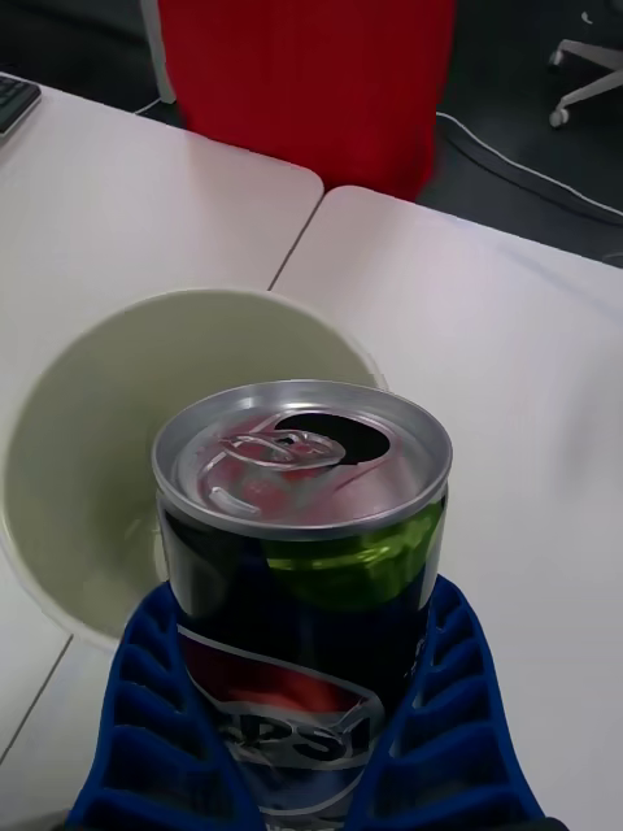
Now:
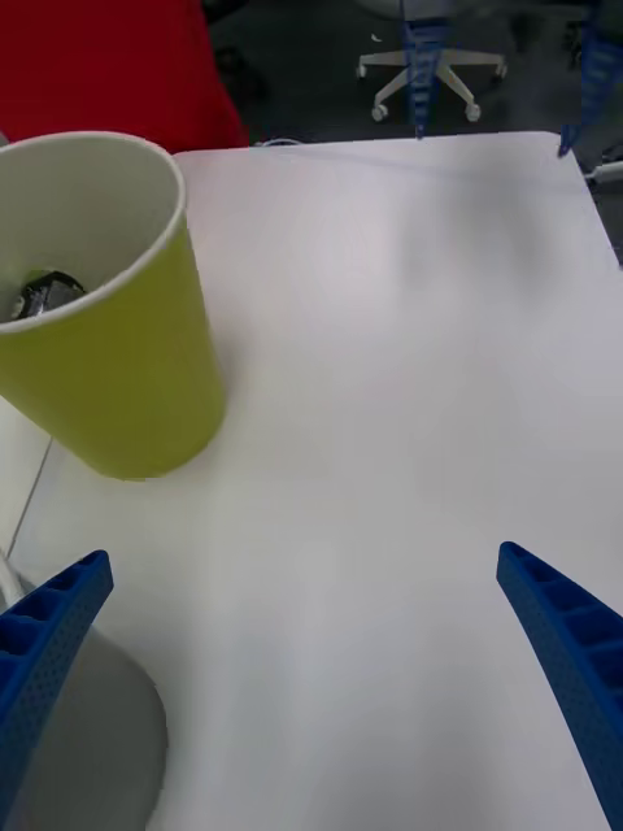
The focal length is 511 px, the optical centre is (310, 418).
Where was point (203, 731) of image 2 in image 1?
out of view
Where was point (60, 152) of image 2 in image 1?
[256, 310]
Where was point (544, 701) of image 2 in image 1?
out of view
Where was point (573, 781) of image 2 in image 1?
out of view
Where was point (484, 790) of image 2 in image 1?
out of view
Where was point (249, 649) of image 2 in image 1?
out of view
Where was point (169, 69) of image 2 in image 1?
[383, 104]
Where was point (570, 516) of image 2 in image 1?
out of view
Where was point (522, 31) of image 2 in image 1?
out of view
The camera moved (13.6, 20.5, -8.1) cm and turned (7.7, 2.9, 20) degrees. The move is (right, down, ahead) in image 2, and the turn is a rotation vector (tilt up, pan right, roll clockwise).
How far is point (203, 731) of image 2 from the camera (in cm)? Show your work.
Match in image 1: out of view, so can't triangulate
Depth by eye: about 35.6 cm
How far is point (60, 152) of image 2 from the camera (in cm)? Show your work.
Match in image 1: (256, 310)
Lens distortion: small
With the camera's turn undone = (256, 310) rotated by (-7.7, -2.9, -20) degrees = (210, 407)
Parallax in y = 407 - 152 = 255 px
Pixels from centre = 407 - 418 = -11 px
Depth = (focal length * move down - pixels from centre * move ahead) / parallax = (511 * 20.5 - (-11) * (-8.1)) / 255 = (10475.5 - 89.1) / 255 = 10386.4 / 255 = 40.7 cm
